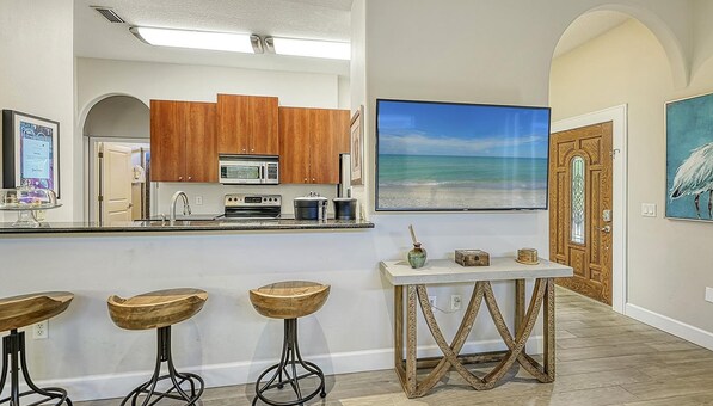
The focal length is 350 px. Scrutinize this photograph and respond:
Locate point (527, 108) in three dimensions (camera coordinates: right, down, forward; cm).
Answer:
(125, -70, 253)

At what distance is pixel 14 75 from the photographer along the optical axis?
2320 mm

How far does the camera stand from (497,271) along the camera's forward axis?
7.22 feet

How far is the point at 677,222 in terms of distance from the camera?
2997 mm

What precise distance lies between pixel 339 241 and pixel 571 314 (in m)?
2.66

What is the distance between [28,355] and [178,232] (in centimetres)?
112

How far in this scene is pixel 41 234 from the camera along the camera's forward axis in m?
2.08

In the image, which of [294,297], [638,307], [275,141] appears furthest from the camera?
[275,141]

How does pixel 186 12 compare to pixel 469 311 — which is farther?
pixel 186 12

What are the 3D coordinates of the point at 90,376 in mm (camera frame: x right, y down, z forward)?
(-1635, 1066, 2181)

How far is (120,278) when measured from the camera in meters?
2.20

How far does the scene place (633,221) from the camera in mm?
3400

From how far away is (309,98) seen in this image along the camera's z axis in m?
4.91

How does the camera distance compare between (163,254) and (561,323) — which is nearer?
(163,254)

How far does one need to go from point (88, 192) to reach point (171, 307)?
4.22 meters

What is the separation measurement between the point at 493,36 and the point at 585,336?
262 centimetres

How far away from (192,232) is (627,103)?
4102 millimetres

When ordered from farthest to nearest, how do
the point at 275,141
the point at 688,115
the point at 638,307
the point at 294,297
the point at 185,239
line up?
1. the point at 275,141
2. the point at 638,307
3. the point at 688,115
4. the point at 185,239
5. the point at 294,297

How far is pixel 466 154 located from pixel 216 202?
350 centimetres

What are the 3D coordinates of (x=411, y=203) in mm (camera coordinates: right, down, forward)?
(388, 3, 2449)

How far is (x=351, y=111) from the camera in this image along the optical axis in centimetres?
309

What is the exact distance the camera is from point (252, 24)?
3422 millimetres

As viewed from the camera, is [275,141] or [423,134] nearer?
[423,134]
